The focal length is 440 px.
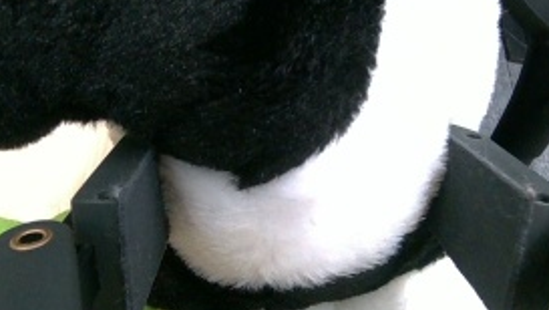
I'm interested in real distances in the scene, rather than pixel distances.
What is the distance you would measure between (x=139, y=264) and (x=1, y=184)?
0.706 ft

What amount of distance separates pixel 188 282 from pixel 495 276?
81 millimetres

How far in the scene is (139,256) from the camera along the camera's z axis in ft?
0.251

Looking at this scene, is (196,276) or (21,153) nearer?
(196,276)

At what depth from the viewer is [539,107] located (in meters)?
0.454

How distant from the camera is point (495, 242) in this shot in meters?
0.078

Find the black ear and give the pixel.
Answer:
(107, 13)

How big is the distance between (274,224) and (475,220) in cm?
4.7

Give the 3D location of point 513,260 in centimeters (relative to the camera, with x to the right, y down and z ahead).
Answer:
(3.9, 1.7, 7.4)

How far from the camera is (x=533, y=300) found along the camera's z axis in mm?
75

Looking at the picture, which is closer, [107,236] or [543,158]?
[107,236]

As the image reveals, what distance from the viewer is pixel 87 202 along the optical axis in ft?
0.214

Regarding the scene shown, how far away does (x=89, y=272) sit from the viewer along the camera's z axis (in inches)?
2.62

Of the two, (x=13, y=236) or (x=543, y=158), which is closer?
(x=13, y=236)

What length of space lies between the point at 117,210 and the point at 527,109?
1.635ft

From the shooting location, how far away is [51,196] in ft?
0.807

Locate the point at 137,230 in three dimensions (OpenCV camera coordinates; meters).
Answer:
(-0.023, 0.013, 0.075)

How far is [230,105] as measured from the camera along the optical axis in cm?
9.0
